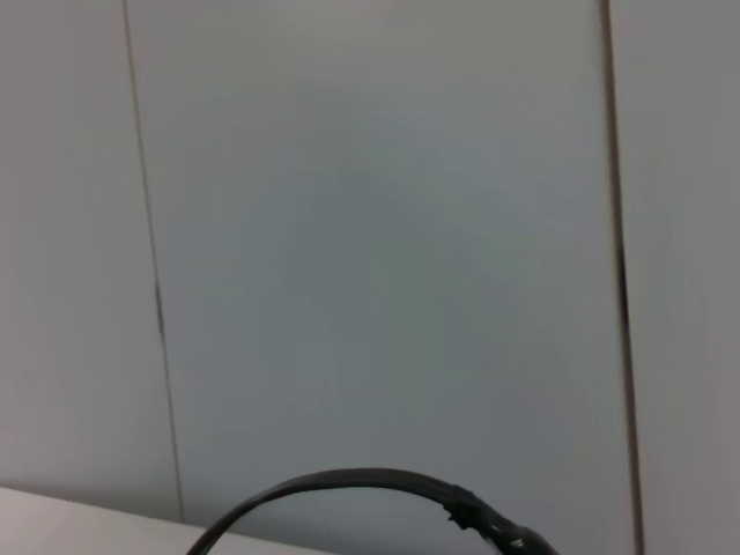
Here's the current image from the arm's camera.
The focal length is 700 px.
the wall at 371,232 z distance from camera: 50 cm
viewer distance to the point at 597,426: 44 cm
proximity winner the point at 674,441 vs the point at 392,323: The point at 674,441
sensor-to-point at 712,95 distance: 38 cm
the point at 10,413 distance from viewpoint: 71 cm
